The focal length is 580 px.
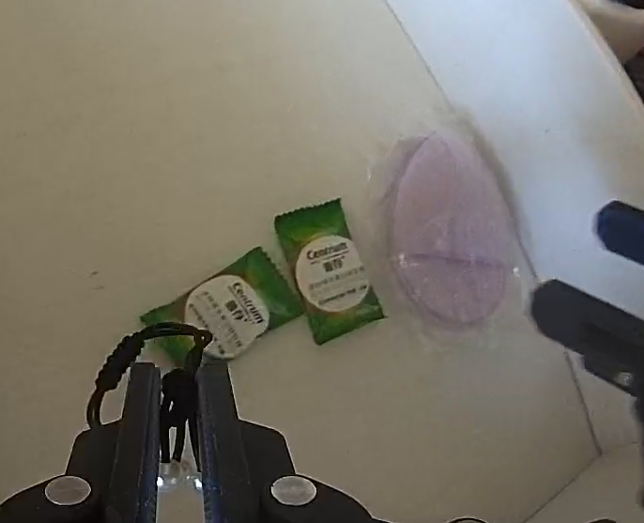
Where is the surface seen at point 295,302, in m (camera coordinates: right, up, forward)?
(-0.010, -0.016, 0.228)

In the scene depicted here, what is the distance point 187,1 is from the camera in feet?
0.830

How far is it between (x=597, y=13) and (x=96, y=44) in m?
0.250

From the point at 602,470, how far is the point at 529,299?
0.098 m

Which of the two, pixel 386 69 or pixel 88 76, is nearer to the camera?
pixel 88 76

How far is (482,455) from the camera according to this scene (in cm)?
24.5

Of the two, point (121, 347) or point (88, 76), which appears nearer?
point (121, 347)

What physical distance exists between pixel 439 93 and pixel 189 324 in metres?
0.187

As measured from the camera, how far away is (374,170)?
26.4 cm

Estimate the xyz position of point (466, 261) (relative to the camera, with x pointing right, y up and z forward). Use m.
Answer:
(0.067, -0.001, 0.264)

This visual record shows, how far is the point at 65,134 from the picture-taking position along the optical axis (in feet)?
0.682

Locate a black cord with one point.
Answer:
[129, 349]

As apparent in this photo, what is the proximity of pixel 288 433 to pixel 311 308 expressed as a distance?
0.050 meters

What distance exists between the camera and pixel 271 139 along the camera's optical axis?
9.73 inches

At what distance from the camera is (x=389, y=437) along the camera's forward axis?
0.229 metres

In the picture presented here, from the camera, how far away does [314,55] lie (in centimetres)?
27.3

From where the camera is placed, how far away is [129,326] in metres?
0.198

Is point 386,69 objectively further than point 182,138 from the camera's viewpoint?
Yes
